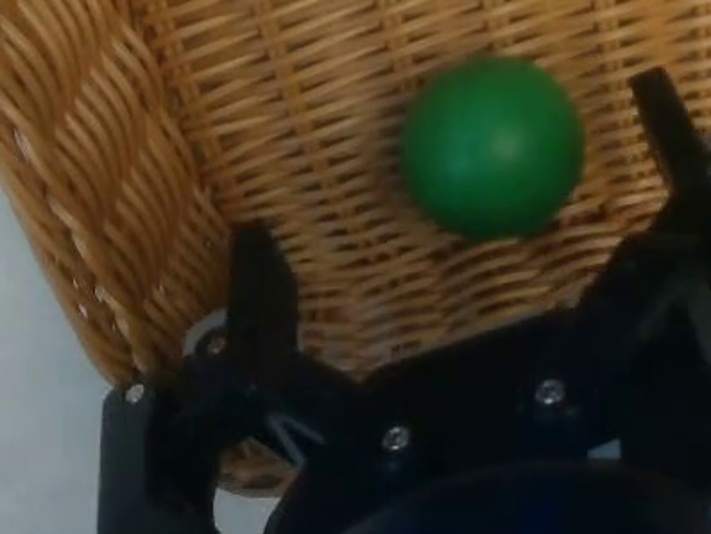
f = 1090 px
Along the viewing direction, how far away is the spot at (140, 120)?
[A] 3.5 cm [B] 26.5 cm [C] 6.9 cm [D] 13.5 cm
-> B
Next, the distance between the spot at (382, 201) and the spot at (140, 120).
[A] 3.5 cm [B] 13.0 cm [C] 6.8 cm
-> C
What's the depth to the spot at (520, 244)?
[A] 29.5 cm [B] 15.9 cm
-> A
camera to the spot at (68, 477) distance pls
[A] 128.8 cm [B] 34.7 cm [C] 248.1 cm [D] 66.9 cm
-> B
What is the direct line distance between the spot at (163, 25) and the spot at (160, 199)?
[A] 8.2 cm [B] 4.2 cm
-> B
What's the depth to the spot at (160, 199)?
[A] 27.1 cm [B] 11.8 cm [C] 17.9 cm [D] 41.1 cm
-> A
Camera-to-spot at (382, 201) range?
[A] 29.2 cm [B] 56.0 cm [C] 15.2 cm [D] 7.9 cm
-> A
